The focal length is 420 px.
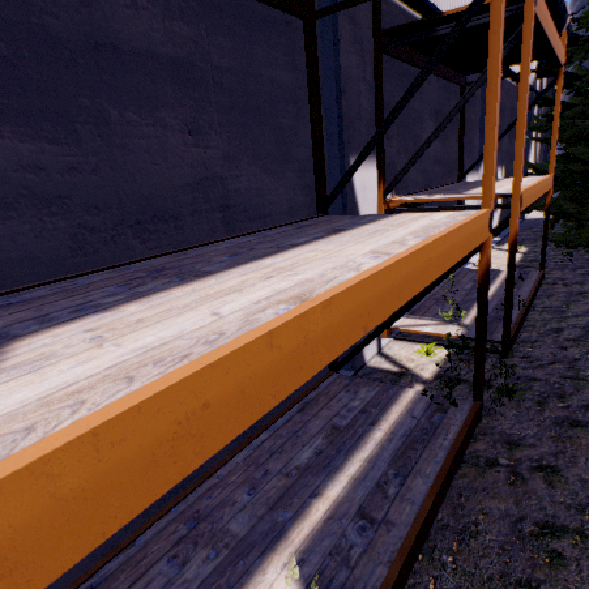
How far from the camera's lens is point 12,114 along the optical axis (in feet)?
7.81

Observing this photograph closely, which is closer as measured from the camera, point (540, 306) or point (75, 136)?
point (75, 136)

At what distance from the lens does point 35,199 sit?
2.50 m

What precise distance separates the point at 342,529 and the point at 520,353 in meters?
4.27

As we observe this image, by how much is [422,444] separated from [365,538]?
123 centimetres

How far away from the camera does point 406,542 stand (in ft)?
9.22

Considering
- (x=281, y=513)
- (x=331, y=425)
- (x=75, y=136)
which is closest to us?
(x=75, y=136)

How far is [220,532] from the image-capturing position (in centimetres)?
307

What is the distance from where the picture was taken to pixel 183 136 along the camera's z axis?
132 inches

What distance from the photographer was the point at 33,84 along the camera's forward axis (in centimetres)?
246

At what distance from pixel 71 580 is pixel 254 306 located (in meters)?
2.67

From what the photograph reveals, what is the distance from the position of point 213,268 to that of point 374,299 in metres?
1.02

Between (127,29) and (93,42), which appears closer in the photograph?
(93,42)

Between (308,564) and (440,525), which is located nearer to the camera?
(308,564)

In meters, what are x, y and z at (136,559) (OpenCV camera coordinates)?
(-1.13, 1.91, 2.89)

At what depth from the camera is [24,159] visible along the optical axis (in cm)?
244

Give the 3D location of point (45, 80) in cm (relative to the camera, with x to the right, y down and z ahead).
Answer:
(-146, -125, 251)

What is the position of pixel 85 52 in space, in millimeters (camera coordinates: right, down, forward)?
(-1310, -1506, 2698)

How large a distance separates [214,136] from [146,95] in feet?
2.24

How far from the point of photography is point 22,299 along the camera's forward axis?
2.14 metres

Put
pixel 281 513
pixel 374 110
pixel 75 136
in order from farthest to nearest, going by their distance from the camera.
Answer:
pixel 374 110
pixel 281 513
pixel 75 136

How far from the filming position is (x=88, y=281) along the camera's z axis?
244 centimetres

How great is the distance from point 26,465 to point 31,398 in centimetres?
35
